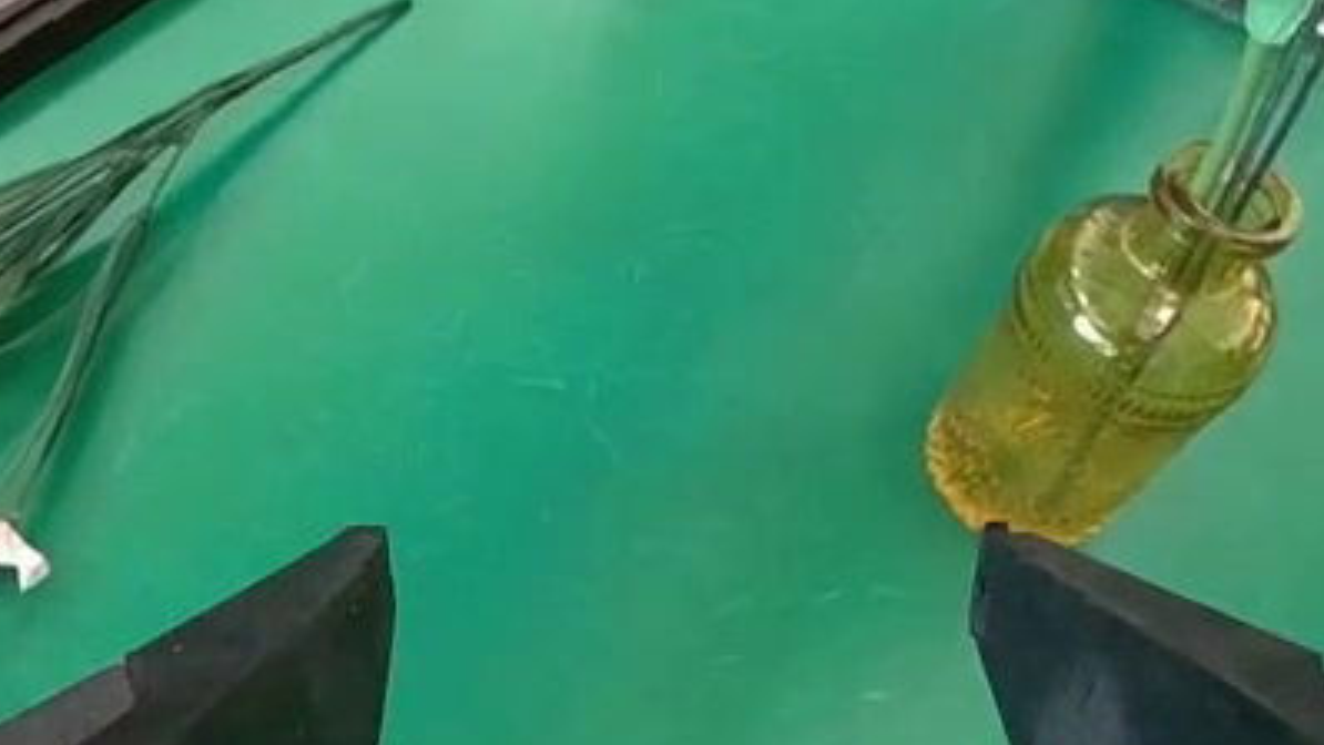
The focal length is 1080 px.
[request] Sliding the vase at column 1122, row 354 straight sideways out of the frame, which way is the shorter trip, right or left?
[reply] Right
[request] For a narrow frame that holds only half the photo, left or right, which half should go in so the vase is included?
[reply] Right
